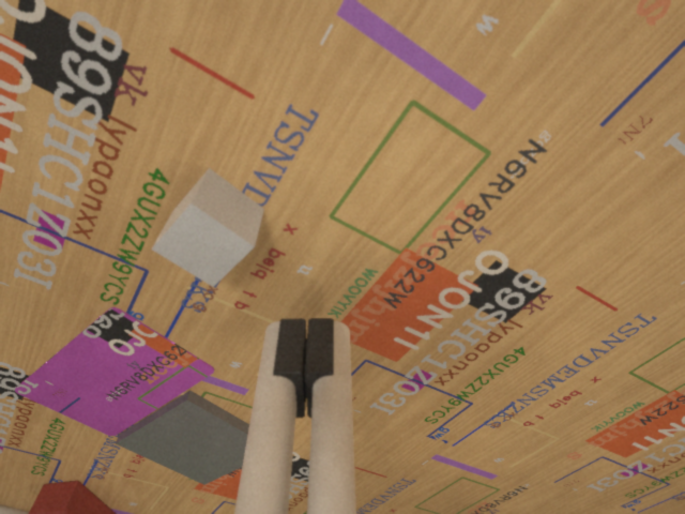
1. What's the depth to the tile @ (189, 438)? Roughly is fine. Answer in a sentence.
Looking through the camera, the tile @ (189, 438) is about 23 cm away.
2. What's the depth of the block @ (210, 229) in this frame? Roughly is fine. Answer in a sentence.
Relative to the camera, the block @ (210, 229) sits at a depth of 13 cm.
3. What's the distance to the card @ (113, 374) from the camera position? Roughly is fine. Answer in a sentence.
In camera coordinates, the card @ (113, 374) has a depth of 20 cm.
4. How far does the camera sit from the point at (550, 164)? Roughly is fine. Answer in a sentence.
The z-distance from the camera to the point at (550, 164) is 14 cm.
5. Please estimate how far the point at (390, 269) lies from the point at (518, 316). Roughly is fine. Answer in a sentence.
The distance separating the point at (390, 269) and the point at (518, 316) is roughly 6 cm.
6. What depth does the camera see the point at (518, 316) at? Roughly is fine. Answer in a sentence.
From the viewpoint of this photo, the point at (518, 316) is 18 cm away.
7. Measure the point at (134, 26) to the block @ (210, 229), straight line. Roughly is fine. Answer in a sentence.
The actual distance between the point at (134, 26) and the block @ (210, 229) is close to 6 cm.
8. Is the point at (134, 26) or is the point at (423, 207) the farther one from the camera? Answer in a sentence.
Of the point at (134, 26) and the point at (423, 207), the camera is farther from the point at (423, 207).
